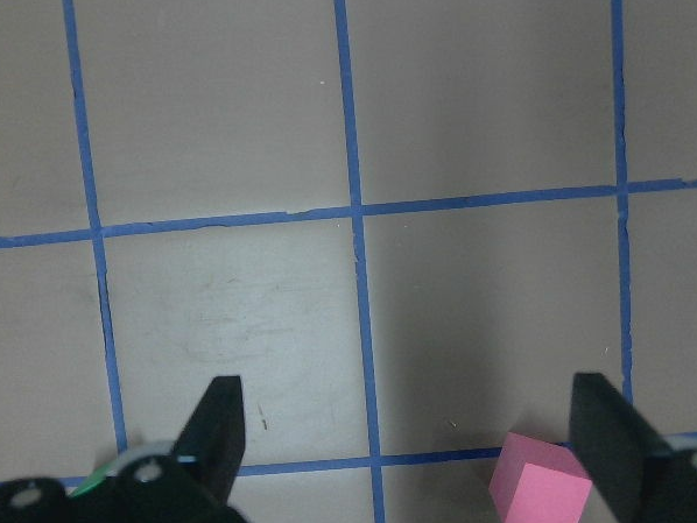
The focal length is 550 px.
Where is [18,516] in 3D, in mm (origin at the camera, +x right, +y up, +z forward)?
(-53, -41, 90)

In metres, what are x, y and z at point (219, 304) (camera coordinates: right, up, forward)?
(-0.117, -0.039, 0.504)

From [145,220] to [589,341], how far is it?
0.419 meters

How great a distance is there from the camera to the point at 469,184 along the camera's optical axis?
48.1 centimetres

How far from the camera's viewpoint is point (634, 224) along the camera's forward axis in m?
0.479

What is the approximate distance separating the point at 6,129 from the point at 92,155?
0.080 meters

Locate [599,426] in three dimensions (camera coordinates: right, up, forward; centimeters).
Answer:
(5.8, -3.8, 12.4)

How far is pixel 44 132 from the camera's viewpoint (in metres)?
0.491

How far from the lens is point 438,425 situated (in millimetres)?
508

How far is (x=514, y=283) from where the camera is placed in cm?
49.0

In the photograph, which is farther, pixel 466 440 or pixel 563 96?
pixel 466 440

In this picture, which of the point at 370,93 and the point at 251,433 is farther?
the point at 251,433

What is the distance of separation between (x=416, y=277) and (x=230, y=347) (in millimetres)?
183

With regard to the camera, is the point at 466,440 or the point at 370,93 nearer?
the point at 370,93

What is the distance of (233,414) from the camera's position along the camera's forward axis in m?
0.135

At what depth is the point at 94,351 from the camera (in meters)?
0.513

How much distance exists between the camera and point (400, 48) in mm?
470

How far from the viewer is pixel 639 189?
476 millimetres

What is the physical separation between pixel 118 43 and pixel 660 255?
0.517 m

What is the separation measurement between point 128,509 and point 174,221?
16.91 inches

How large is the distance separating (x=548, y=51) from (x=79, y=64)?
16.15 inches
